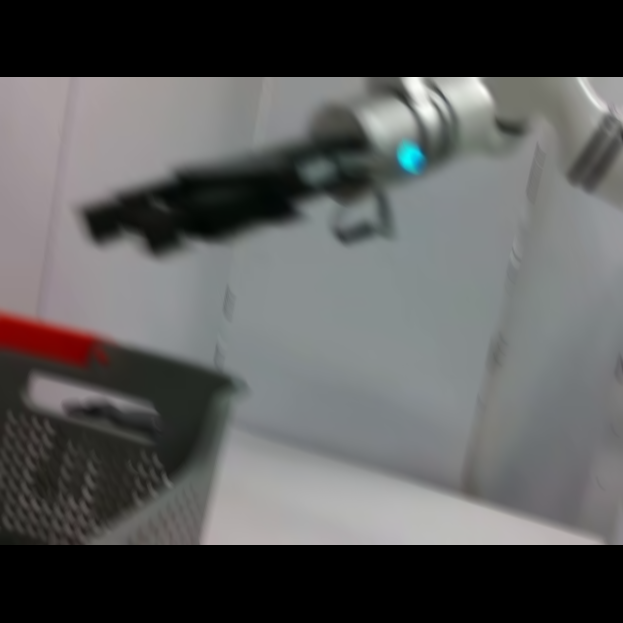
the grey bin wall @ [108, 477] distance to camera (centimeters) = 43.4
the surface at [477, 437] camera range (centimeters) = 83.6
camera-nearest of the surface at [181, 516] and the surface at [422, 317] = surface at [181, 516]
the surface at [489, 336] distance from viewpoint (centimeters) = 81.8
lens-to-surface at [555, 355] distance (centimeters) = 88.2
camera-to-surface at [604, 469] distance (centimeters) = 155.2
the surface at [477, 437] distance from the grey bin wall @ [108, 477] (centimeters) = 55.8
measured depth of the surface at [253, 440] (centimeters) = 86.8
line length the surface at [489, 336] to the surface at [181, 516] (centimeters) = 59.2
